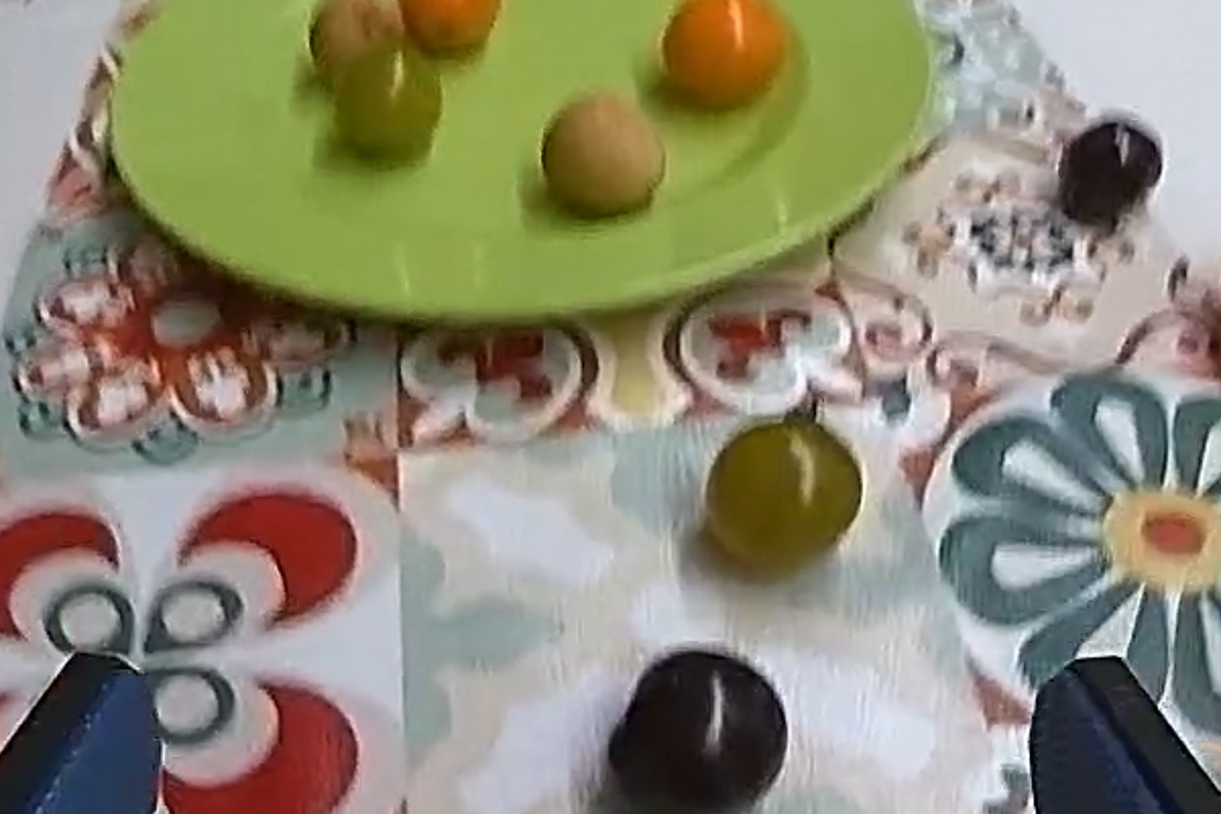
**If the camera pans left, will the green plate at column 228, row 149 drift toward the middle of the frame?**
Yes.

**Say the green plate at column 228, row 149 is blown leftward. Does it drift toward the edge or the middle of the image?**
The edge.

**If a level laser beam moves upward across the image from its bottom, which of the green fruit at column 784, row 479 or the dark purple round fruit at column 705, row 727 does it cross first?**
The dark purple round fruit.

